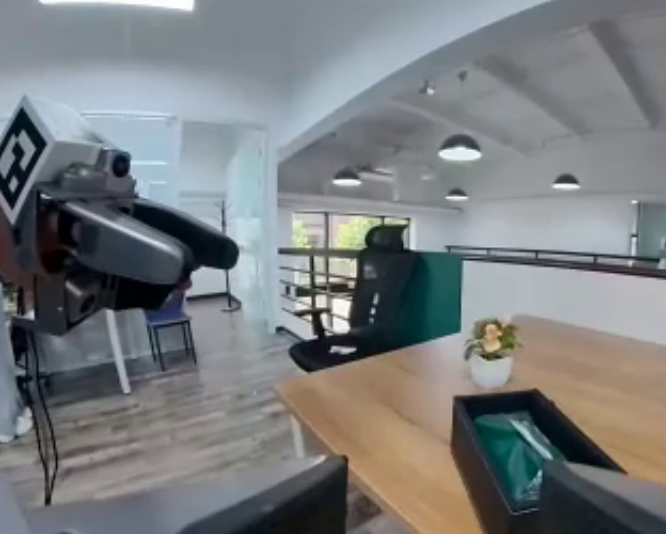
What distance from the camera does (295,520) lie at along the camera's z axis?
2.58 inches

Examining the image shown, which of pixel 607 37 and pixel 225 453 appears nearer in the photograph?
pixel 225 453

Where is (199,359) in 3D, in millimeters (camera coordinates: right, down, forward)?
(-1301, 840, 3099)

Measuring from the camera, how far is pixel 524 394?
36.7 centimetres

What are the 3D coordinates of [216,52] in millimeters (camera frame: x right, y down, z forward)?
(-1378, -2275, 3343)

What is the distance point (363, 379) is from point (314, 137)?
329.8cm

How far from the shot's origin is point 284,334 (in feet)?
12.723

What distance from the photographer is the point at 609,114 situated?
3.853 meters

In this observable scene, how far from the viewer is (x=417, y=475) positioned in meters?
0.361

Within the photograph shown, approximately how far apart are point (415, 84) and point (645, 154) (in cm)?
518.4

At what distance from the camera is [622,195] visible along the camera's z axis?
4.243 meters

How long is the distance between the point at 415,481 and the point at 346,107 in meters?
2.816

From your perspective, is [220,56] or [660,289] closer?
[660,289]

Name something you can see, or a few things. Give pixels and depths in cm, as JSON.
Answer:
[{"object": "tissues", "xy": [517, 453], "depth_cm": 25.1}, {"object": "box", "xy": [487, 503], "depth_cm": 24.0}]

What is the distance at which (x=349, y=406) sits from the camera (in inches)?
22.37

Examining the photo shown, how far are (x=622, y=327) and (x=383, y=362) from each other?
848 millimetres

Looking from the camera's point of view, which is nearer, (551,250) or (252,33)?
(252,33)

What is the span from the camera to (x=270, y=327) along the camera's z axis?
394.6 cm
